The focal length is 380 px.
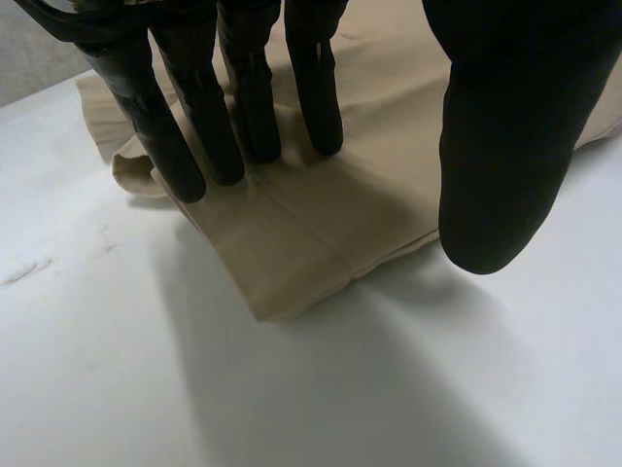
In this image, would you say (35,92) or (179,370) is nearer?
(179,370)

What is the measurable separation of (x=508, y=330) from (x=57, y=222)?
0.833 feet

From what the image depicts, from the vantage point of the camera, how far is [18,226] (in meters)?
0.248

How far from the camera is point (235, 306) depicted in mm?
153

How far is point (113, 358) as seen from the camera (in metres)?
0.149

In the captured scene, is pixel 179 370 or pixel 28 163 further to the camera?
pixel 28 163

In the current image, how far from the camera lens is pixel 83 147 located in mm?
328

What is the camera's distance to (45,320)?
17.3cm

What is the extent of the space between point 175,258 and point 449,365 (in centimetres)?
12.7

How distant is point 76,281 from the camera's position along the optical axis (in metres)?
0.188

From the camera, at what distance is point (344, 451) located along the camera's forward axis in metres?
0.108

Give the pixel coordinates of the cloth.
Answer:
(321, 213)

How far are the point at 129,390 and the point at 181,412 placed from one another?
0.081 ft

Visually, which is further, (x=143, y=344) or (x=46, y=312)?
(x=46, y=312)

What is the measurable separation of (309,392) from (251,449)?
0.024m

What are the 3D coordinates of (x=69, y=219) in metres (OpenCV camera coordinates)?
(-0.151, -0.011, 0.235)

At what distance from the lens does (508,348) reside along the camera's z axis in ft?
0.399

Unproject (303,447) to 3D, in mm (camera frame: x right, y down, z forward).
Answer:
(-2, 62, 111)
